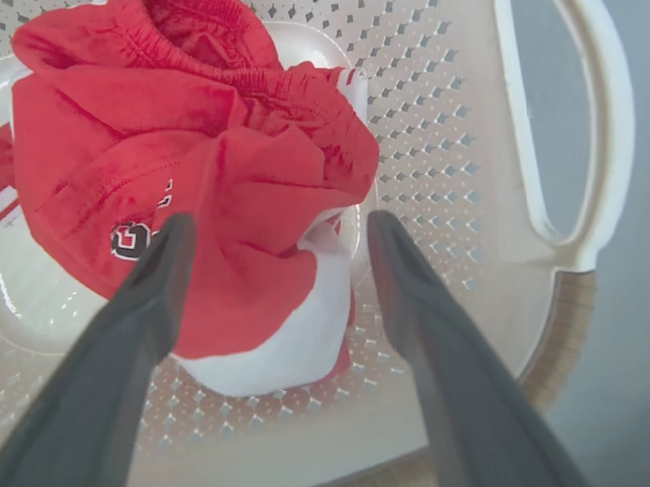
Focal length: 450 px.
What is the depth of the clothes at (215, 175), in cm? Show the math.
Physical span ≈ 19.7 cm
Endpoints: (31, 21), (351, 289)
Apparent span = sqrt((351 - 31)^2 + (289 - 21)^2) = 417 px
Depth = focal length * physical span / apparent span = 450 * 19.7 / 417 = 21.3 cm
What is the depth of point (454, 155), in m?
0.23
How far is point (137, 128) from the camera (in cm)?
20.9
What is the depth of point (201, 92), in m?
0.21
